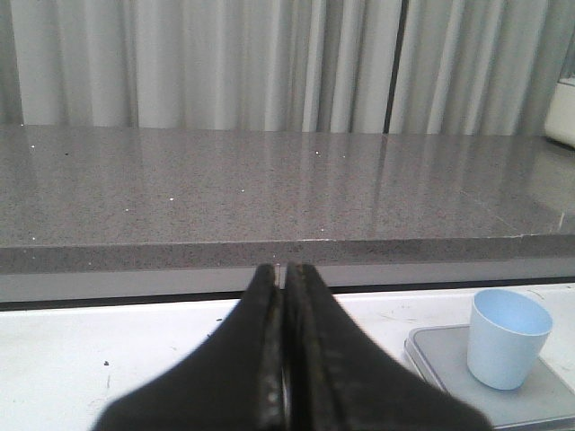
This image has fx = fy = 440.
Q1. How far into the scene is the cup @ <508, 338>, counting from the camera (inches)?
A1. 16.9 in

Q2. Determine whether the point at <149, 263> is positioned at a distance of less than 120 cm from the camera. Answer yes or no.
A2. yes

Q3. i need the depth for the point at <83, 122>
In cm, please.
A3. 113.9 cm

